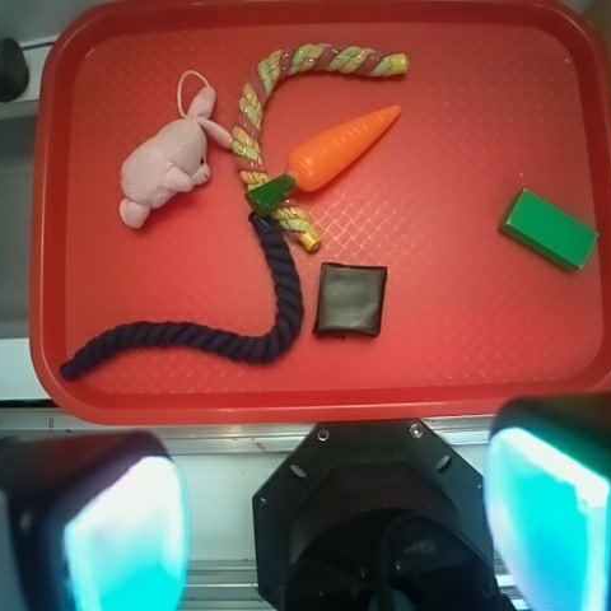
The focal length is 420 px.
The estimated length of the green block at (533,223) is 6.7cm.
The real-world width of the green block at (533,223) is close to 3.5cm.
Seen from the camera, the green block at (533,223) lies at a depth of 29.9cm.
